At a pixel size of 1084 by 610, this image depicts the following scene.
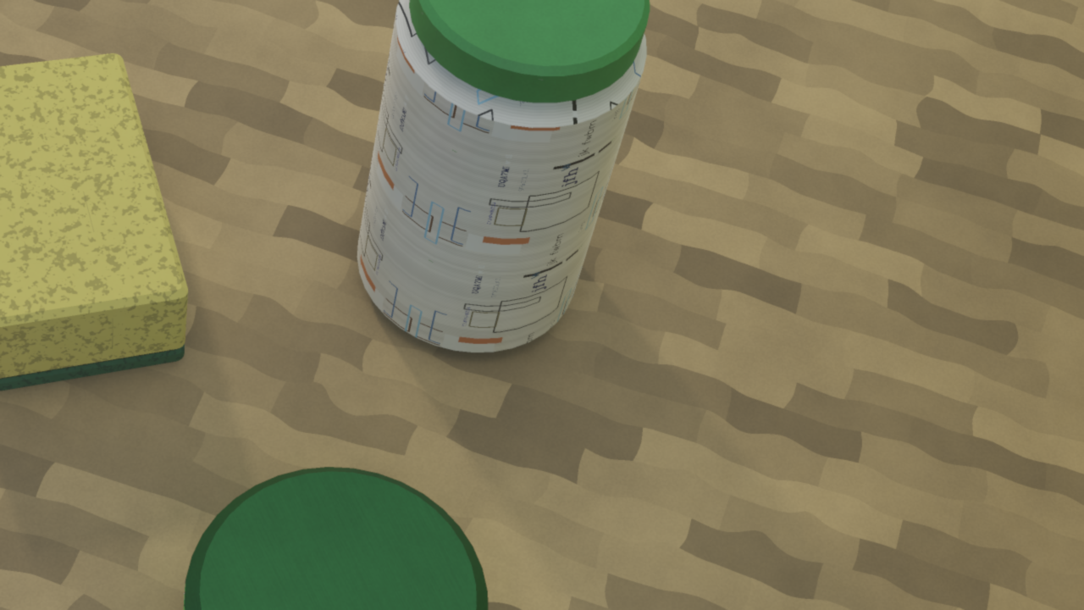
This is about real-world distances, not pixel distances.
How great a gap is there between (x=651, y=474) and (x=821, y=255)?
4.60 inches

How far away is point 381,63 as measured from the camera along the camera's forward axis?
0.728 m

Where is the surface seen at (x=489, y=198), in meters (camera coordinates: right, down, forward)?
(-0.015, -0.031, 0.590)

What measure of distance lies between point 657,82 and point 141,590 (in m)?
0.279

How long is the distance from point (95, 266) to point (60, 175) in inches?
1.45

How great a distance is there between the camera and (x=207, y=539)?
56.4 centimetres

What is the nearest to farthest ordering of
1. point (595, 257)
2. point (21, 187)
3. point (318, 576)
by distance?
point (318, 576)
point (21, 187)
point (595, 257)

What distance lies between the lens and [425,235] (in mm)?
612

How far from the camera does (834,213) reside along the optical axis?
2.373ft

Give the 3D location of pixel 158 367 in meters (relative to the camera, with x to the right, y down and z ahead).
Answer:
(-0.121, 0.020, 0.635)

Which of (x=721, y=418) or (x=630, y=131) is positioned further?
(x=630, y=131)

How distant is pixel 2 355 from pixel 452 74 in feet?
0.534

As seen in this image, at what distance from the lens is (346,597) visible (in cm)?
55.9

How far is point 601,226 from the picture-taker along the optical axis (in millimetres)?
701

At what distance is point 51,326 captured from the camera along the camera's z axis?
60.0cm

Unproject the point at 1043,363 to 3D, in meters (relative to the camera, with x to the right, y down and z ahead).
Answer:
(0.174, 0.020, 0.699)

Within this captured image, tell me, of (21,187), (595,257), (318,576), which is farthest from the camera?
(595,257)

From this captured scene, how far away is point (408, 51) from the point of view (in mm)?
572

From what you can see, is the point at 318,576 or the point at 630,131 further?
the point at 630,131

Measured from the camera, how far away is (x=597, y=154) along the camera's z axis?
58.9 centimetres

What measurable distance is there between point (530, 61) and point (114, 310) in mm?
151

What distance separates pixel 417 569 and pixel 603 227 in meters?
0.176

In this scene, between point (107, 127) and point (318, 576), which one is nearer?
point (318, 576)
